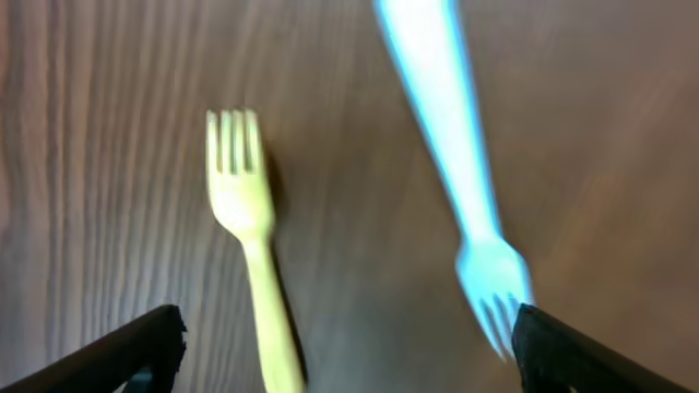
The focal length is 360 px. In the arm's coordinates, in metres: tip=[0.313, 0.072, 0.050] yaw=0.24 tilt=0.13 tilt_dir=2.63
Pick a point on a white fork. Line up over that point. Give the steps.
White fork: at (453, 153)
Spot straight below the gripper: (362, 222)
Offset right in the picture ≈ 0.034 m
Offset up in the picture ≈ 0.033 m
Picture right, in the arm's axes = (cos(yaw), sin(yaw)) = (cos(0.24), sin(0.24)) = (0.971, 0.238)
Picture up, in the arm's axes = (-sin(yaw), cos(yaw)) = (-0.238, 0.971)
Move = offset right × picture right + offset up × picture up = 0.034 × (0.971, 0.238) + 0.033 × (-0.238, 0.971) = (0.025, 0.040) m
Target = tip + move = (0.313, 0.072) + (0.025, 0.040) = (0.338, 0.112) m
Length of the move = √(0.025² + 0.040²) = 0.047 m
Lined up already (within 0.02 m)? 0.047 ≥ 0.02, so no
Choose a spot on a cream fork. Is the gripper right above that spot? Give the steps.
Cream fork: at (250, 236)
Spot straight below the gripper: (362, 222)
Offset right in the picture ≈ -0.047 m
Offset up in the picture ≈ -0.004 m
Picture right, in the arm's axes = (cos(yaw), sin(yaw)) = (cos(0.24), sin(0.24)) = (0.971, 0.238)
Picture up, in the arm's axes = (-sin(yaw), cos(yaw)) = (-0.238, 0.971)
Move = offset right × picture right + offset up × picture up = -0.047 × (0.971, 0.238) + (-0.004) × (-0.238, 0.971) = (-0.045, -0.015) m
Target = tip + move = (0.313, 0.072) + (-0.045, -0.015) = (0.268, 0.057) m
Length of the move = √((-0.045)² + (-0.015)²) = 0.047 m
Lined up (within 0.02 m)? 0.047 ≥ 0.02, so no
